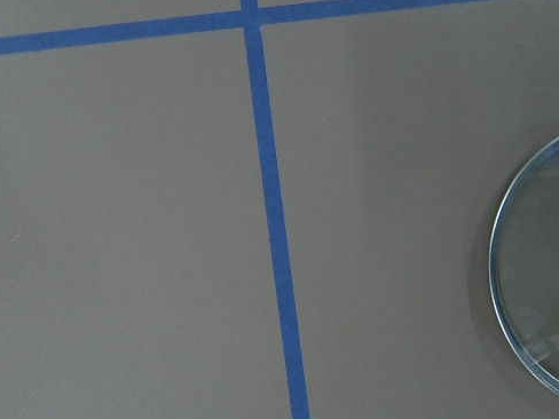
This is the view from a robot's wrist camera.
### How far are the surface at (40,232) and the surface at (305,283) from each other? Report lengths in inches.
6.1 in

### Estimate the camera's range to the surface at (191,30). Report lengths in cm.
30.7 cm

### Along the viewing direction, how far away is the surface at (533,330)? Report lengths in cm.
31.0 cm

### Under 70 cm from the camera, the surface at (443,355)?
yep

